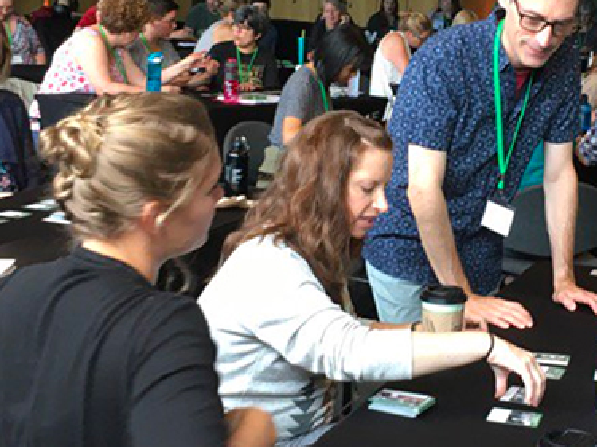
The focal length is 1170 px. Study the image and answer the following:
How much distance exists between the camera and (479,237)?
8.97ft

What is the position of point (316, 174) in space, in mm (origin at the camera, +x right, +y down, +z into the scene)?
(32, -89, 2121)

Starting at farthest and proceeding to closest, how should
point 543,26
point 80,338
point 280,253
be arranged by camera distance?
1. point 543,26
2. point 280,253
3. point 80,338

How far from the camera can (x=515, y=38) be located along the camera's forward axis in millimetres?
2495

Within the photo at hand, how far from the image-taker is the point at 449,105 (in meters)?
2.53

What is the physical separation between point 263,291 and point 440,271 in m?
0.64

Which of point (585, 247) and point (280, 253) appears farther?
point (585, 247)

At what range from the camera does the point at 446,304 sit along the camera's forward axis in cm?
206

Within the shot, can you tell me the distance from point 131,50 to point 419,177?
14.5ft

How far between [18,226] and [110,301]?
6.29 ft

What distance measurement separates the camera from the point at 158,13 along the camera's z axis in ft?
24.5

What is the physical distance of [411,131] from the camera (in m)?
2.55

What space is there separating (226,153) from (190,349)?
11.1 ft

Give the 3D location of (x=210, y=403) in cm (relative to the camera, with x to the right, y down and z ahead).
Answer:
(-10, 20, 133)

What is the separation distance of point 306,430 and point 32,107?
476cm

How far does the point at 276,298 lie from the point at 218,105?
16.3 feet

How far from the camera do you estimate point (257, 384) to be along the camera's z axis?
206cm

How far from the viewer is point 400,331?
75.3 inches

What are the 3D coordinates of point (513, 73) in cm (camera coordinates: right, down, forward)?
(48, -33, 259)

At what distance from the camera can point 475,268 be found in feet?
9.06

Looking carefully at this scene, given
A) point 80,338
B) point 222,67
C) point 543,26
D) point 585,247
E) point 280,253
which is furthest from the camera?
point 222,67

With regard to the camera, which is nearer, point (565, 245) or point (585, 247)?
point (565, 245)

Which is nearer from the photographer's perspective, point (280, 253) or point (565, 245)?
point (280, 253)
